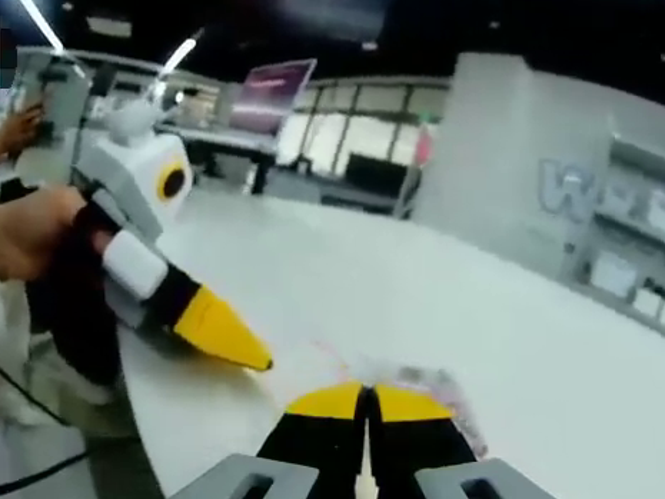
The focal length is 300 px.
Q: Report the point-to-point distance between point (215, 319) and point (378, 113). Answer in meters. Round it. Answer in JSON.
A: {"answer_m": 4.6}
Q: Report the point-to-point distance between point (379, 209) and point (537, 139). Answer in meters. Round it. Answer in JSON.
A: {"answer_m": 1.7}
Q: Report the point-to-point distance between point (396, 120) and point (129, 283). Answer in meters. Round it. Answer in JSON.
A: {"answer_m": 4.4}
